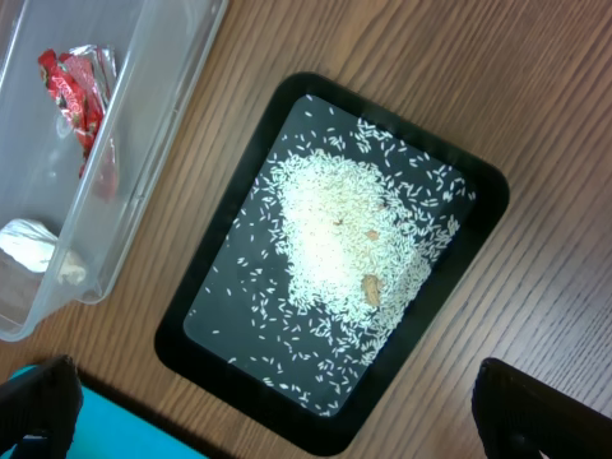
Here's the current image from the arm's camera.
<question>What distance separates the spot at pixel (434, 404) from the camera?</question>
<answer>roughly 37.2 cm</answer>
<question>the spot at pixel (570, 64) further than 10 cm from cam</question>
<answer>yep</answer>
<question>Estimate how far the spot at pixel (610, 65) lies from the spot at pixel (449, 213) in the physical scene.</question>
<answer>roughly 15.3 cm</answer>
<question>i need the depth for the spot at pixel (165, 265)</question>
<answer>roughly 38.1 cm</answer>
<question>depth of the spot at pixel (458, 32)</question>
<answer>roughly 32.4 cm</answer>
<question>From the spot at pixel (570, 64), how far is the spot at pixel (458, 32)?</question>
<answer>roughly 8.4 cm</answer>
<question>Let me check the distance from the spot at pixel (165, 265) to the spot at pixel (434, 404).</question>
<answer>roughly 27.3 cm</answer>
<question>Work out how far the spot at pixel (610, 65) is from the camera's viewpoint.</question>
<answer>roughly 31.7 cm</answer>
